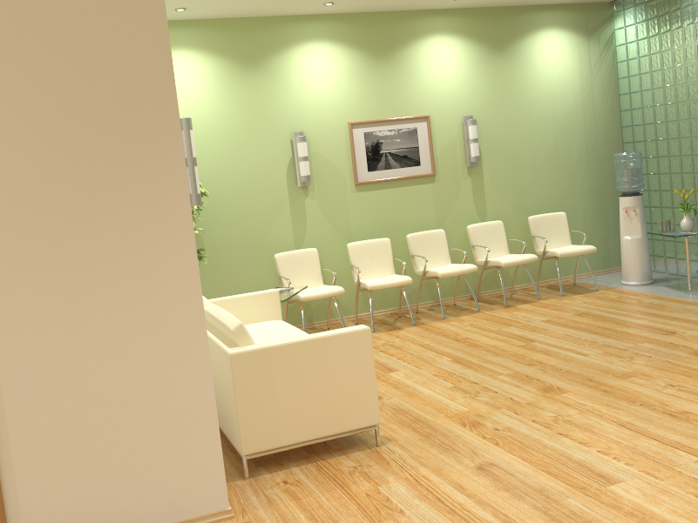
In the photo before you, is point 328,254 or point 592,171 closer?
point 328,254

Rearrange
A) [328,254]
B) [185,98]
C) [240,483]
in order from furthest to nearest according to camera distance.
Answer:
1. [328,254]
2. [185,98]
3. [240,483]

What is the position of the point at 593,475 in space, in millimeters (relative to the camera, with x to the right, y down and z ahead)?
(1255, 1098, 4045)

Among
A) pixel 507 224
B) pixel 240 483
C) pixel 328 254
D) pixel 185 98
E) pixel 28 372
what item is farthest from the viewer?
pixel 507 224

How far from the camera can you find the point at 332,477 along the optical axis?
14.3 ft

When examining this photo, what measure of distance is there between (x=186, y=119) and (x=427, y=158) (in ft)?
16.3

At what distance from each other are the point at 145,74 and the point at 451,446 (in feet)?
8.95

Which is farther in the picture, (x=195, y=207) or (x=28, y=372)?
(x=195, y=207)

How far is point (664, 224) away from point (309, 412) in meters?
5.49

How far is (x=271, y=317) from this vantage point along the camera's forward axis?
6.47 metres

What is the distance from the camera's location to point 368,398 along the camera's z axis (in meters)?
4.69

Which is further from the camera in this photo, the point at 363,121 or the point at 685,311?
the point at 363,121

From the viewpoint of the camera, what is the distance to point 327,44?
8.24 m

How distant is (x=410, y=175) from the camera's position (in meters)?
8.72

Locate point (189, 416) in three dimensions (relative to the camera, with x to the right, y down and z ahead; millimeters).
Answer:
(-796, 773, 3864)

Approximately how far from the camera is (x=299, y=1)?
24.4ft

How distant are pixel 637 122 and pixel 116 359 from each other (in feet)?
25.2

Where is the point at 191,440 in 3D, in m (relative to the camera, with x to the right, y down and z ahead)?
(-0.79, 0.90, 3.88)

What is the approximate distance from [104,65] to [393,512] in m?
2.57

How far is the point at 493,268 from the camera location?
8.76 m

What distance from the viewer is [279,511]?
13.1 ft

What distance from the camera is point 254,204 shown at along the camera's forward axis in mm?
8088

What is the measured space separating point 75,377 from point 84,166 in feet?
3.28
